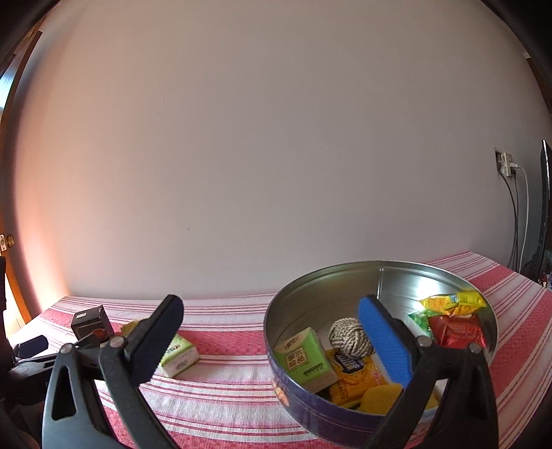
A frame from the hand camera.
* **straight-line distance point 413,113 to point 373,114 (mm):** 111
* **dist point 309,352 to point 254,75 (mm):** 416
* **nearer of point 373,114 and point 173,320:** point 173,320
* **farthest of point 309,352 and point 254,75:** point 254,75
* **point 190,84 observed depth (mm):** 296
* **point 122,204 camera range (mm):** 348
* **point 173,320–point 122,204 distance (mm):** 379
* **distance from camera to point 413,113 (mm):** 312
